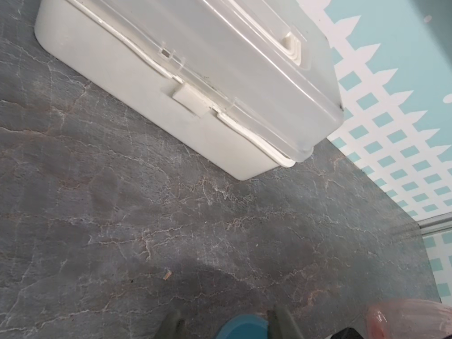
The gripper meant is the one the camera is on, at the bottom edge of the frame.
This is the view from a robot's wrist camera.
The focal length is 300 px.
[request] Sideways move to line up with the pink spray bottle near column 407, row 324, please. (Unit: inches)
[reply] right by 9.7 in
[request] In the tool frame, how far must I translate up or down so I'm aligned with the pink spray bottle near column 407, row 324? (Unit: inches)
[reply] down by 10.8 in
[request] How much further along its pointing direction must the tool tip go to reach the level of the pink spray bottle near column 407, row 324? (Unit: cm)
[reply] 20.0 cm
